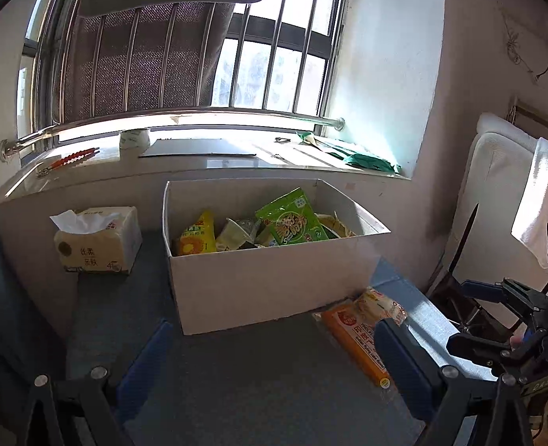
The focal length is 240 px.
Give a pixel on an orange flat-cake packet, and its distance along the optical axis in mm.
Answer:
(359, 340), 269 mm

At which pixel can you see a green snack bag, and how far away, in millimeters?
[292,221], 346 millimeters

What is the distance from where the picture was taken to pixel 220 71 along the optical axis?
738 mm

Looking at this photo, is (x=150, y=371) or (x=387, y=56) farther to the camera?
(x=387, y=56)

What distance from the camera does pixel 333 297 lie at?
0.332 meters

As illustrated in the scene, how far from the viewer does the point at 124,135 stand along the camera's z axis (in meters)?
0.558

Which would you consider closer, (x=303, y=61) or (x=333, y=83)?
(x=303, y=61)

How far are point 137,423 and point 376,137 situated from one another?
1.002 meters

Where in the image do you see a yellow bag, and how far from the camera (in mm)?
(197, 241), 341 mm

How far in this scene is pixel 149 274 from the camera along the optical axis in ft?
1.100

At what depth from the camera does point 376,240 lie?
0.306 meters

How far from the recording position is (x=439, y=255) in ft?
3.731

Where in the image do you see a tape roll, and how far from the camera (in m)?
(134, 139), 0.568 m

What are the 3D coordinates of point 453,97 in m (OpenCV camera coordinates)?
(0.624, -0.466, 0.598)

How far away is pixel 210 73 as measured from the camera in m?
0.726

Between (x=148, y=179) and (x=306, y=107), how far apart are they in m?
0.785

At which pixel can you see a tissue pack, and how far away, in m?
(99, 241), 0.286 m

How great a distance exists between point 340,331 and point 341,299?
69mm

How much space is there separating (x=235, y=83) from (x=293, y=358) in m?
0.852

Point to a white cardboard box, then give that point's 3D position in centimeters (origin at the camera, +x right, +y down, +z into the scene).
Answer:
(273, 280), at (-0.1, 6.3, 26.1)

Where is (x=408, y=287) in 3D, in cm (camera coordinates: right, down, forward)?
(25.5, 11.5, 39.7)

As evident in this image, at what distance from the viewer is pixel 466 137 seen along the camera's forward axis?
0.724 metres

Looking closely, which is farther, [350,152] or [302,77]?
[302,77]
